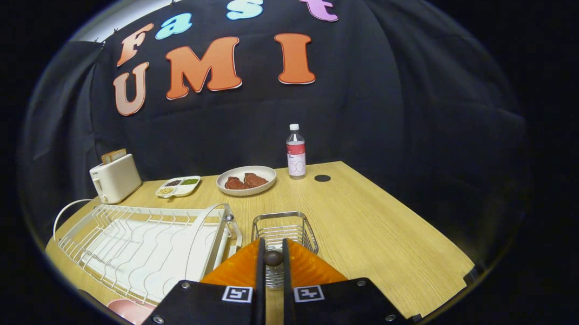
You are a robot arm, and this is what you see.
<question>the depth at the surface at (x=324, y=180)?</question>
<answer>approx. 54.6 cm</answer>
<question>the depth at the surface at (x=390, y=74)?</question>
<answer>approx. 68.4 cm</answer>
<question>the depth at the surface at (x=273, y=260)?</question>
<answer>approx. 10.5 cm</answer>
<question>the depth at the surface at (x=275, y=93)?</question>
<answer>approx. 66.8 cm</answer>
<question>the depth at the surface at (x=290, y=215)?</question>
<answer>approx. 23.2 cm</answer>
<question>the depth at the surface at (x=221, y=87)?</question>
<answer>approx. 63.0 cm</answer>
